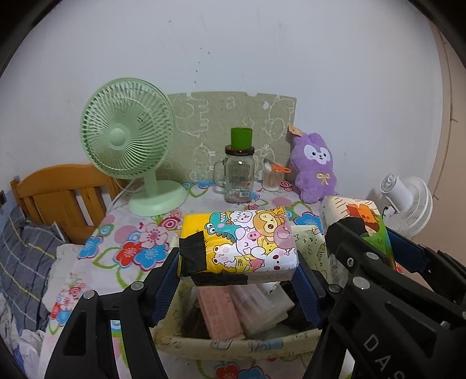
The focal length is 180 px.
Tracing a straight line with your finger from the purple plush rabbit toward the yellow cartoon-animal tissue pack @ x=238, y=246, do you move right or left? left
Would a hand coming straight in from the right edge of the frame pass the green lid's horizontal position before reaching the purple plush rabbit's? no
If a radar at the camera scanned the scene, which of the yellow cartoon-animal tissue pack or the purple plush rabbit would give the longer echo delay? the purple plush rabbit
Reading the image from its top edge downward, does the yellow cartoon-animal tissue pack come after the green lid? yes
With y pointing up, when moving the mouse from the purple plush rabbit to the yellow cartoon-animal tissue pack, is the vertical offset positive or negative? negative
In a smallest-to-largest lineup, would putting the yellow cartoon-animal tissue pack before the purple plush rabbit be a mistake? no
